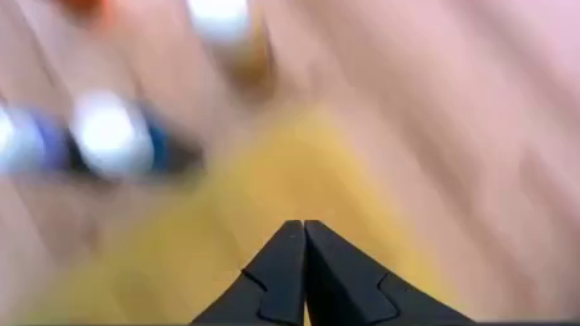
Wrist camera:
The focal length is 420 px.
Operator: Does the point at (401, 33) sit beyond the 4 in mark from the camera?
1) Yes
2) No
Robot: 1) Yes
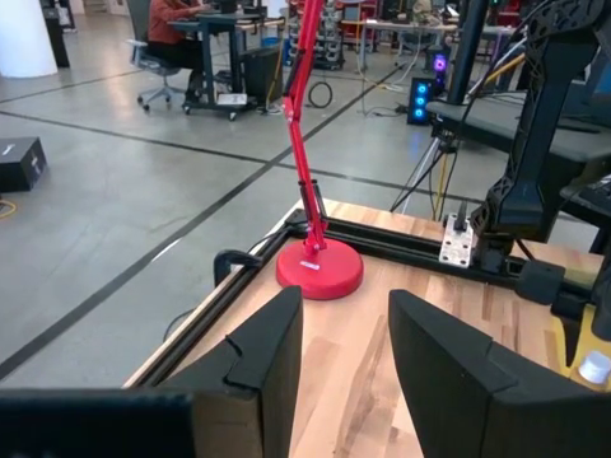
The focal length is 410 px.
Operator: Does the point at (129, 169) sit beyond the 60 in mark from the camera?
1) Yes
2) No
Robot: 1) Yes
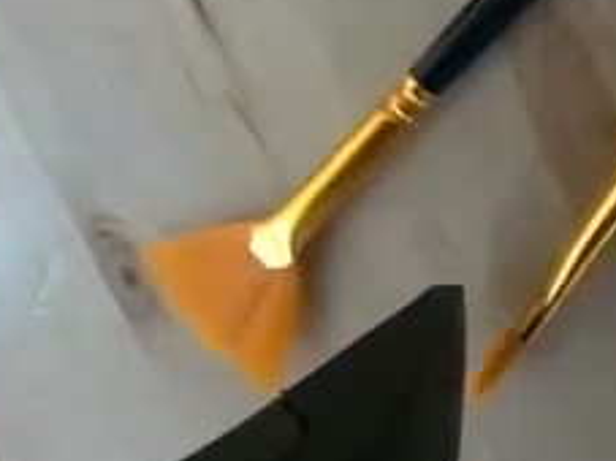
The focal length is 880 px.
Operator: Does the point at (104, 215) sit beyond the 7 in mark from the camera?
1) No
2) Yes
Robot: 1) No
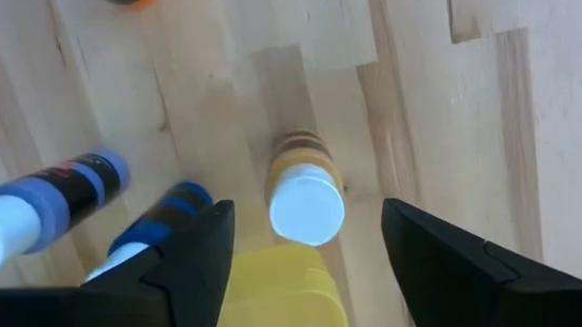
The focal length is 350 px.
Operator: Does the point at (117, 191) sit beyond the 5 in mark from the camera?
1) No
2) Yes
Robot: 2) Yes
